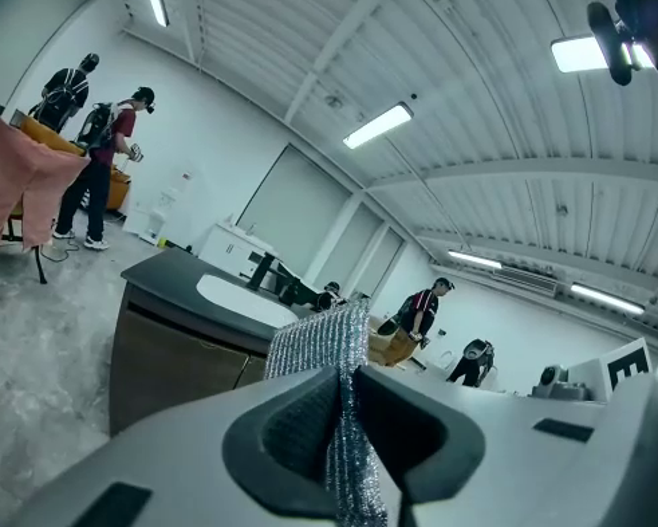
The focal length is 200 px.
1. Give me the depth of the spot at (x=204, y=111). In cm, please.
251.5
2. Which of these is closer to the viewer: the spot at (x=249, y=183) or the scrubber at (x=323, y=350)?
scrubber at (x=323, y=350)
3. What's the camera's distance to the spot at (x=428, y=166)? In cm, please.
244.2
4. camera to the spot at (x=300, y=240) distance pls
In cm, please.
376.9
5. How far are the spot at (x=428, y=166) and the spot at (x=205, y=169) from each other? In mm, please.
3262
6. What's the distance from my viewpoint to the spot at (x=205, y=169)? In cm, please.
275.0
